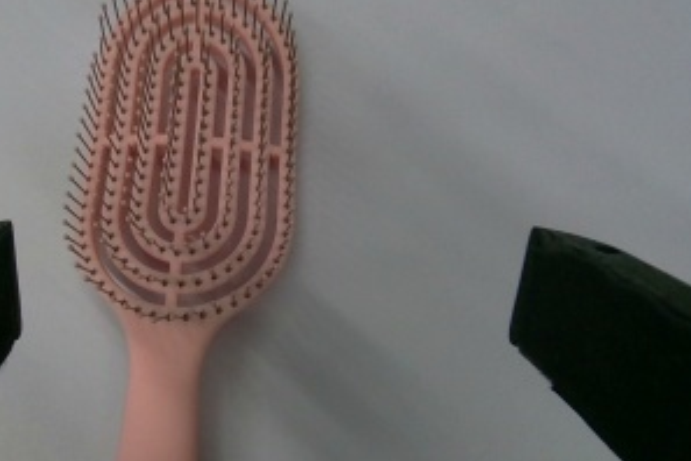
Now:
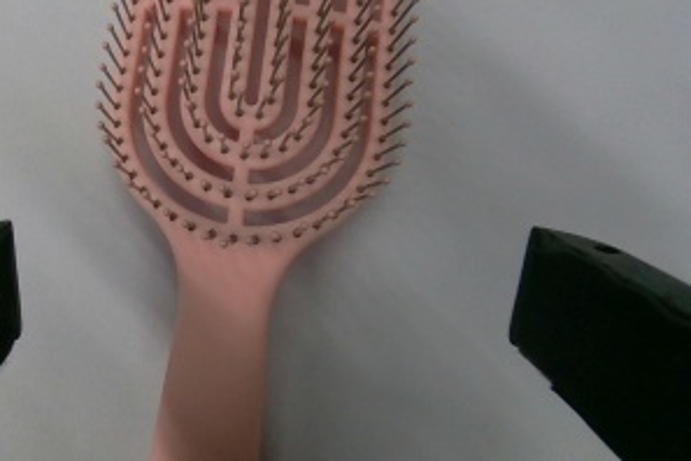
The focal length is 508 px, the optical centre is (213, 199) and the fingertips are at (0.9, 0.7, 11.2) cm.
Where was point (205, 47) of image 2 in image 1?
[147, 172]
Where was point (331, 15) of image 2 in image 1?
[239, 143]
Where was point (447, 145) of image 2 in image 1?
[338, 237]
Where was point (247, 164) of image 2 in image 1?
[180, 259]
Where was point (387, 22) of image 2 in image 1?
[284, 144]
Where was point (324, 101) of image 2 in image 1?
[237, 206]
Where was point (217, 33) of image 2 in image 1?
[155, 162]
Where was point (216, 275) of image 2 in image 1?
[157, 346]
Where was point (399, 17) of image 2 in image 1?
[291, 140]
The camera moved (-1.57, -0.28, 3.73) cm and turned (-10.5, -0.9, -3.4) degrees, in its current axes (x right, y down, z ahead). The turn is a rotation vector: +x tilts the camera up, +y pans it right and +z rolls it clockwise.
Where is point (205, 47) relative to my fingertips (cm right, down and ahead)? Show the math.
Same point in image 1: (147, 172)
Lens distortion: small
Without the rotation = (147, 172) rotated by (10.5, 0.9, 3.4) degrees = (158, 73)
Shift in x = 158 − 205 = -47 px
Pixels from centre = 158 − 213 = -55 px
Depth = (focal length × move right − pixels from centre × move ahead) / shift = (508 × (-1.57) − (-55) × 3.73) / (-47) = (-797.56 − (-205.15)) / (-47) = -592.41 / (-47) = 12.6 cm
Right of the camera = (x − centre x) × depth / focal length = (205 − 213) × 12.6 / 508 = -0.2 cm
Down from the camera = (y − centre y) × depth / focal length = (47 − 199) × 12.6 / 508 = -3.8 cm
Offset = (right, down, depth) − fingertips = (-0.2, -3.8, 12.6) − (0.9, 0.7, 11.2) = (-1.1, -4.5, 1.4) cm
Between the fingers? no
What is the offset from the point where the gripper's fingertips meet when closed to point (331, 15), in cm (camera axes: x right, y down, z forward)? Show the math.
Same point in image 1: (239, 143)
Lens distortion: small
Without the rotation = (239, 143) rotated by (10.5, 0.9, 3.4) degrees = (254, 48)
Shift in x = 254 − 331 = -77 px
Pixels from centre = 254 − 213 = 41 px
Depth = (focal length × move right − pixels from centre × move ahead) / shift = (508 × (-1.57) − 41 × 3.73) / (-77) = (-797.56 − 152.93) / (-77) = -950.49 / (-77) = 12.3 cm
Right of the camera = (x − centre x) × depth / focal length = (331 − 213) × 12.3 / 508 = 2.9 cm
Down from the camera = (y − centre y) × depth / focal length = (15 − 199) × 12.3 / 508 = -4.5 cm
Offset = (right, down, depth) − fingertips = (2.9, -4.5, 12.3) − (0.9, 0.7, 11.2) = (2.0, -5.2, 1.1) cm
Between the fingers? no
